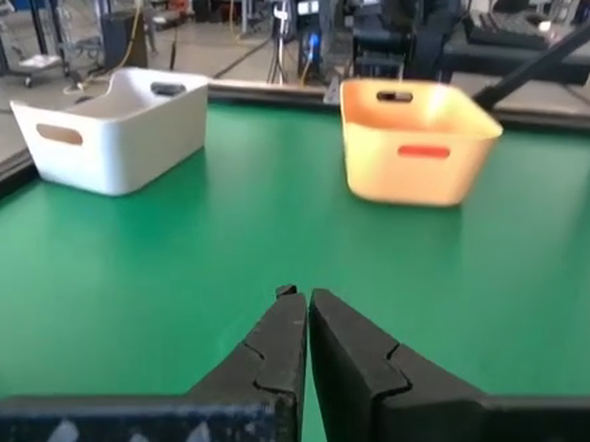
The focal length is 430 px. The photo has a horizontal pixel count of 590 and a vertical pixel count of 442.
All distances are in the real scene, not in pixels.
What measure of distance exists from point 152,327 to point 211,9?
4.799 meters

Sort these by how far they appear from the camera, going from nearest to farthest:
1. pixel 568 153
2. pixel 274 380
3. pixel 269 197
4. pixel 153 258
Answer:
pixel 274 380 < pixel 153 258 < pixel 269 197 < pixel 568 153

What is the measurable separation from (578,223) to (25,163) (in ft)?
1.951

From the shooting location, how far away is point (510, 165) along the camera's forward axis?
0.560 meters

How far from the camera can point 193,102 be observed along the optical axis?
50.4 cm

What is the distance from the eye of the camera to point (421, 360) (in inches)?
2.71

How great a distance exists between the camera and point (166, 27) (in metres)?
4.244

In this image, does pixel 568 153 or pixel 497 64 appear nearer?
pixel 568 153

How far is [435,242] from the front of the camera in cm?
41.2

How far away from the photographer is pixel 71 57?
348.5cm

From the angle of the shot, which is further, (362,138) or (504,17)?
(504,17)

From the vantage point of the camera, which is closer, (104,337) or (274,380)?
(274,380)

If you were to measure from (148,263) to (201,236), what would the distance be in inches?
2.27

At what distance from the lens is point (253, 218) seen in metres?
0.428

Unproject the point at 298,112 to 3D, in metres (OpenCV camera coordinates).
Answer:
(0.004, -0.170, 0.681)

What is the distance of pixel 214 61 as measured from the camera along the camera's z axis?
3.336 metres

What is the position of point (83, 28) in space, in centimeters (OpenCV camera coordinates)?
(-194.2, -176.3, 383.9)

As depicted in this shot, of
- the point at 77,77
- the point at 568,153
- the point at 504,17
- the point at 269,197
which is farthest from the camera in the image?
the point at 77,77

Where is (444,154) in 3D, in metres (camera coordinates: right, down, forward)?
(0.140, -0.062, 0.414)

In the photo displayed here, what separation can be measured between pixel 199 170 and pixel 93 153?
0.412 feet

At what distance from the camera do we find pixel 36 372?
0.849 ft

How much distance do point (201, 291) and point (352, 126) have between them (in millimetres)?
211

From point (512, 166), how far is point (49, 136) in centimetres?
54.0
